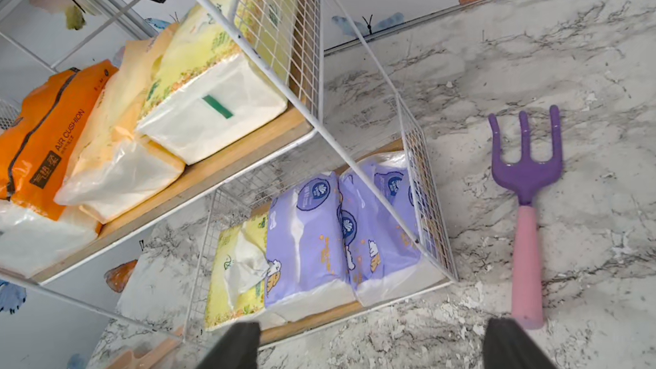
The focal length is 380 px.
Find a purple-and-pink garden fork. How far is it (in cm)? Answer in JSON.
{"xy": [524, 176], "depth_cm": 40.4}
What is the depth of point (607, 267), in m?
0.331
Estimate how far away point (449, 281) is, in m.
0.387
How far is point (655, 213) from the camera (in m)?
0.335
